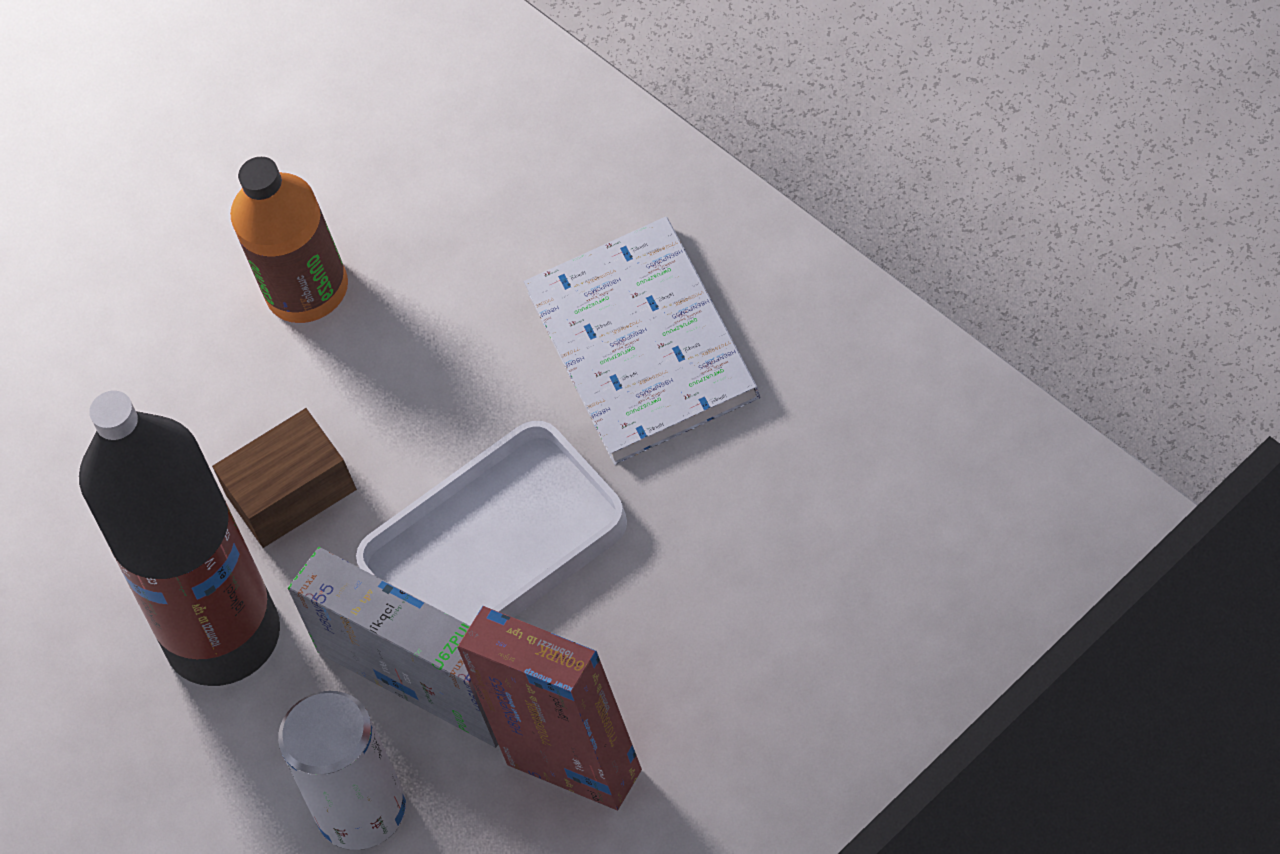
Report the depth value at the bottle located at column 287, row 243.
13.4 ft
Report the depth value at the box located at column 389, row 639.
12.7 ft
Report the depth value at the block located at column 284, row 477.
13.2 ft
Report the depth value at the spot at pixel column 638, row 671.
12.9 ft
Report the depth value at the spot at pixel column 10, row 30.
14.3 ft
